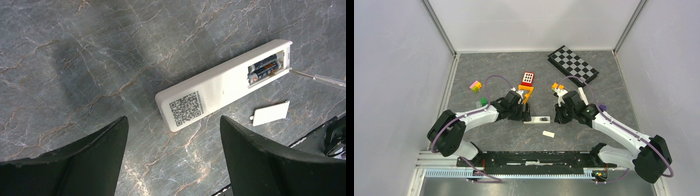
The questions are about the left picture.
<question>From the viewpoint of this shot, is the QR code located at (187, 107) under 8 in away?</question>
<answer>Yes.</answer>
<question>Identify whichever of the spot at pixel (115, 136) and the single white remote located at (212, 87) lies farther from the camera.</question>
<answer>The single white remote located at (212, 87).</answer>
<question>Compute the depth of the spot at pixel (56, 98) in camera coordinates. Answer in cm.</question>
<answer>About 13.3 cm.</answer>
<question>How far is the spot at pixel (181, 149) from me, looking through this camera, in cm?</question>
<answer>About 19.9 cm.</answer>
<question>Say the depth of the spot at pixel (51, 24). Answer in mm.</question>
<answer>About 116 mm.</answer>
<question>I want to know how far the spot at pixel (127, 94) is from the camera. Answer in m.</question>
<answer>About 0.152 m.</answer>
